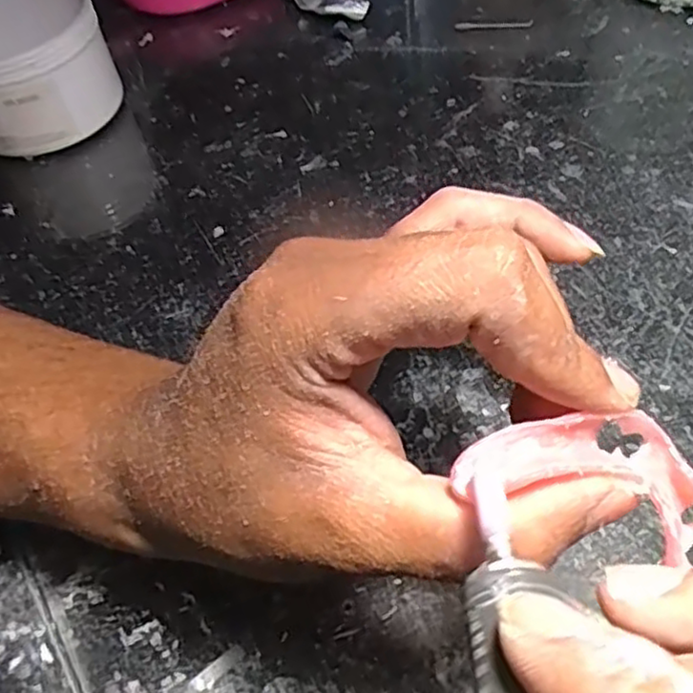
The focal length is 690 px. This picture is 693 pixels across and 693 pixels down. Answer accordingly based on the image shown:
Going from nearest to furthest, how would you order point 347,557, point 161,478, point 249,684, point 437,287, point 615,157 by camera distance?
point 437,287
point 347,557
point 161,478
point 249,684
point 615,157

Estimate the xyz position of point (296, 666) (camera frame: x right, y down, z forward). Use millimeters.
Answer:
(-15, 97, 221)

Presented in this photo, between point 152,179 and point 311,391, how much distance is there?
0.26 m

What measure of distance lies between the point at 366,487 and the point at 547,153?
25.6 centimetres

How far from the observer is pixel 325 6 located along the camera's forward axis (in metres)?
0.43

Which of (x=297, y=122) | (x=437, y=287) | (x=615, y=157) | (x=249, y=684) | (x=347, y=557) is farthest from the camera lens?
(x=297, y=122)

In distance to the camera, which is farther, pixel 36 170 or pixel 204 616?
pixel 36 170

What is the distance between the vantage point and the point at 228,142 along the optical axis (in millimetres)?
374

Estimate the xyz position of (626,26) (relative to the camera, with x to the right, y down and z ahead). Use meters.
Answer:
(0.176, -0.201, 0.408)

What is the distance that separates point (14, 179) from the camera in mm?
380

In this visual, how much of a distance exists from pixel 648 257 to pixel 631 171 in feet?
0.19

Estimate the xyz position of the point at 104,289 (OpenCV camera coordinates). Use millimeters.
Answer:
(-111, -27, 322)

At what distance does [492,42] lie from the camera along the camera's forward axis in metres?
0.41

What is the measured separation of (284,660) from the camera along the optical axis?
0.22m

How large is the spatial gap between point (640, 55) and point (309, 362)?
35.4cm

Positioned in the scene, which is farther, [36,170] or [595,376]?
[36,170]

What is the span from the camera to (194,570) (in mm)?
239

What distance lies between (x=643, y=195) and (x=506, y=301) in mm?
242

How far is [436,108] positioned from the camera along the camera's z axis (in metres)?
0.38

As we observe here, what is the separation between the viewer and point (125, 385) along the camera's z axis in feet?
0.69

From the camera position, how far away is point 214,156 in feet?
1.22

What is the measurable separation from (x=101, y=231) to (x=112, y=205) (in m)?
0.02

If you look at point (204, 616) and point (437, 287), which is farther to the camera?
point (204, 616)
